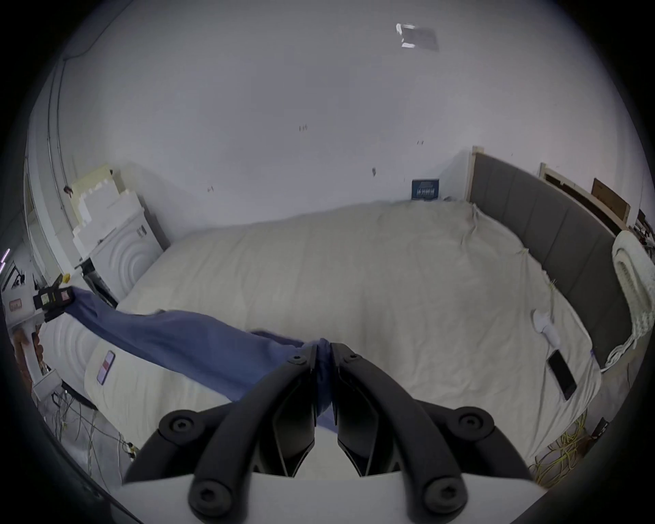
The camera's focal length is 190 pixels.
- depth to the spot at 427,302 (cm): 48
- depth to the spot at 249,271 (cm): 71
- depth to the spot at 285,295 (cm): 59
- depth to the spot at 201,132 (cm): 79
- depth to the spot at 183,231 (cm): 119
